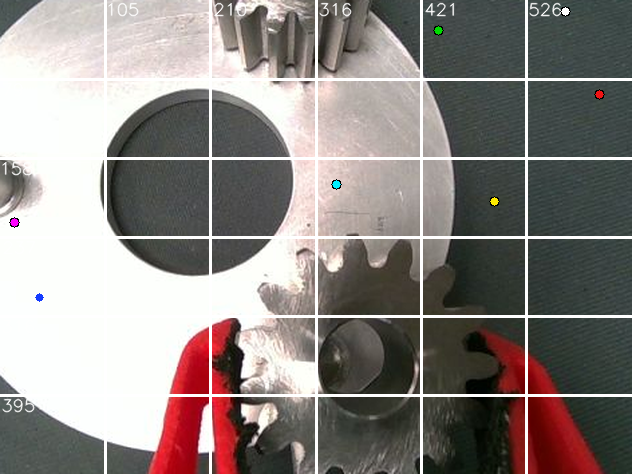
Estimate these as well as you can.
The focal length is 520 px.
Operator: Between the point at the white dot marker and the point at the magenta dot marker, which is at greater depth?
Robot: The point at the white dot marker is the farther one.
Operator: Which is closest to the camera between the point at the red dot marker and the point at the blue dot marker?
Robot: The point at the blue dot marker sits closer.
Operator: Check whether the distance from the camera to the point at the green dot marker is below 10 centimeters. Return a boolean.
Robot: false
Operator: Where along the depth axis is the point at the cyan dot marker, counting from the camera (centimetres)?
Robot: About 13.4 centimeters from the camera.
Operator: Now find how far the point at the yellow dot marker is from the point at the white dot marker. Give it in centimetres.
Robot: Somewhere around 6.2 centimeters.
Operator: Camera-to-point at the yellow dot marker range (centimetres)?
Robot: Close to 14.2 centimeters.
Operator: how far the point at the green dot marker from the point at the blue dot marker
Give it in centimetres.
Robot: Approximately 12.8 centimeters.
